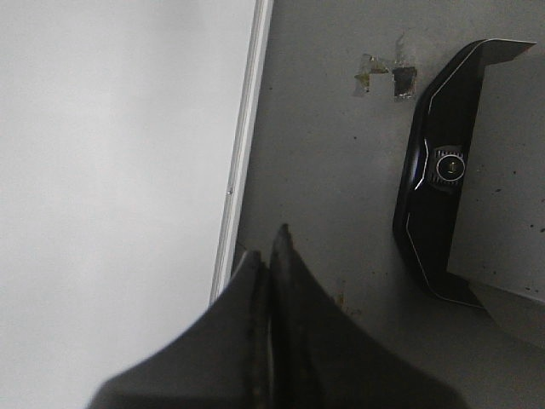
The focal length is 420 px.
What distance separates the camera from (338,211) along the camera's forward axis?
38.89 inches

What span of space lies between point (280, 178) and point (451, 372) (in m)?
0.58

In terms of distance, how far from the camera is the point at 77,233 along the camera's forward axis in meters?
0.28

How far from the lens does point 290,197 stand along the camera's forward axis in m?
1.00

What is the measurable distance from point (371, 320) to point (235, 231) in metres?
0.73

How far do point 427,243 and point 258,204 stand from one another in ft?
1.28

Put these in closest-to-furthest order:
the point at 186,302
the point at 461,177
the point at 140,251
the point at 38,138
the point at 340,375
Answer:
1. the point at 340,375
2. the point at 38,138
3. the point at 140,251
4. the point at 186,302
5. the point at 461,177

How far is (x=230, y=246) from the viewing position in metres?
0.36

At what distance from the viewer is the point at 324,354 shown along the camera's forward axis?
0.229 feet

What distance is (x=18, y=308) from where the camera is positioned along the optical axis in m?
0.28

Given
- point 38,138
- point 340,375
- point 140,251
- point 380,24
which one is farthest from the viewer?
point 380,24

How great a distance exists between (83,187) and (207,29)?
0.471 ft

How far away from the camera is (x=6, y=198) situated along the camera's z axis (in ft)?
0.82

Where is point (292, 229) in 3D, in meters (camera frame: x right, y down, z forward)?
(0.047, 0.106, 1.004)

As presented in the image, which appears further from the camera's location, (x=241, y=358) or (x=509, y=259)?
(x=509, y=259)

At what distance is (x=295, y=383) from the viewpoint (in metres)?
0.07

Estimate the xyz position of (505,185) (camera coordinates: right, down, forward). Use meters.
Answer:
(0.345, 0.000, 0.626)

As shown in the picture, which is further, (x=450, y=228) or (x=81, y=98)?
(x=450, y=228)

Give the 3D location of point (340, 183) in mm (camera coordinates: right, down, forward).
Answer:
(158, -5, 985)

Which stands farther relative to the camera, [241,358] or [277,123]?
[277,123]

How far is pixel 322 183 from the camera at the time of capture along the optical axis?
0.99 m

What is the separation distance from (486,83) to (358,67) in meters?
0.30

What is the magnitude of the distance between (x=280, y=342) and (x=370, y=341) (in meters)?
0.03
